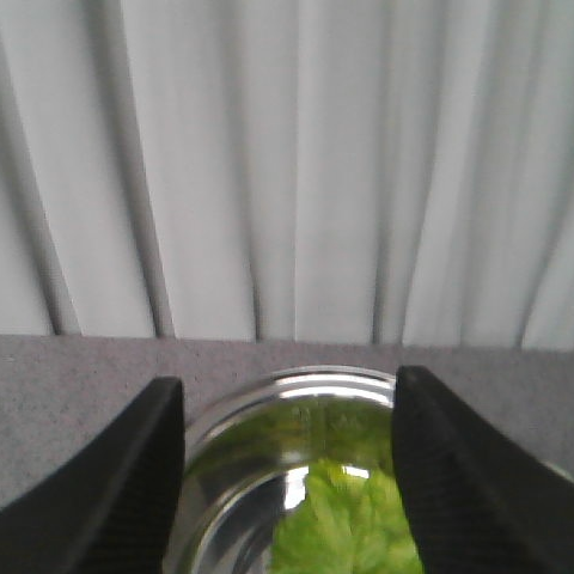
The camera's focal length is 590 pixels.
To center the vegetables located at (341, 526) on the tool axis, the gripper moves 4.1 cm to the right and 24.3 cm down.
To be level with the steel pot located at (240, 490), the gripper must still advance 23.8 cm.
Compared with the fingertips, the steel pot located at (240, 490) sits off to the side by 2.9 cm to the left.
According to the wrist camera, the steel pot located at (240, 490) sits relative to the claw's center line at 24.2 cm down.
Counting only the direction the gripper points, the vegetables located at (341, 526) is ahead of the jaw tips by 20.5 cm.
